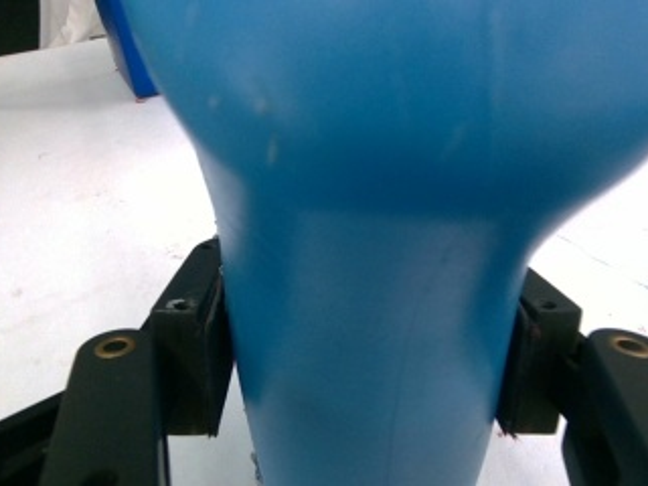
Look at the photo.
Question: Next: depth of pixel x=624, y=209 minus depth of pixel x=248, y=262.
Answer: about 19.5 centimeters

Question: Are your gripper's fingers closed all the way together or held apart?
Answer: Held apart

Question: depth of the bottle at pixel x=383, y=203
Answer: about 4.7 centimeters

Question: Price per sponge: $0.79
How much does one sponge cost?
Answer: $0.79

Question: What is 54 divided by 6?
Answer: 9

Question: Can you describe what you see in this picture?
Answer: A large, smooth blue object that narrows toward the bottom sits between two black gripper fingers above a white surface, with another blue item near the top left.

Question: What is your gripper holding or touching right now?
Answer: My gripper has a smooth blue object between its two black fingers.

